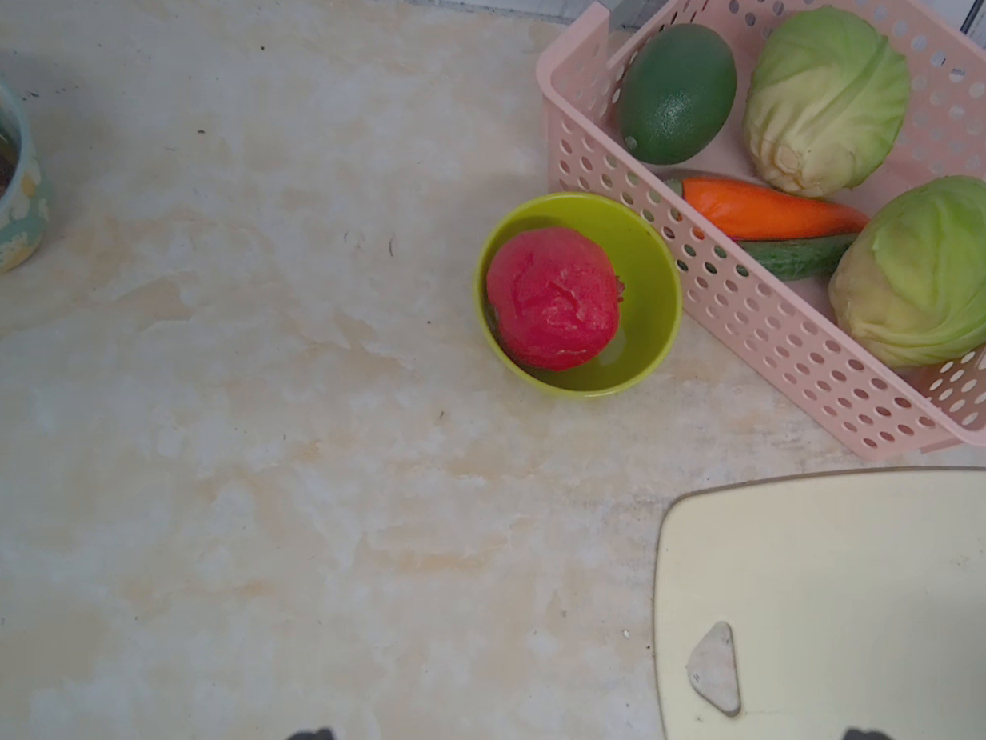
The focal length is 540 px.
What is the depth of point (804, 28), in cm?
30.5
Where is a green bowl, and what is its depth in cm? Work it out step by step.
Pixel: (630, 242)
Edge pixels: (475, 295), (680, 295)
Size in the image = 680 - 475 = 205 px
Actual size: about 11.0 cm
Depth = focal length * actual size / size in the image = 540 * 11.0 / 205 = 29.0 cm
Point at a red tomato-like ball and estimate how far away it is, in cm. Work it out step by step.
Pixel: (550, 282)
Edge pixels: (494, 313), (618, 281)
Size in the image = sqrt((618 - 494)^2 + (313 - 281)^2) = 128 px
Actual size: about 6.5 cm
Depth = focal length * actual size / size in the image = 540 * 6.5 / 128 = 27.4 cm
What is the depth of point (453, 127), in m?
0.35
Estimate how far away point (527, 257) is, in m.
0.27
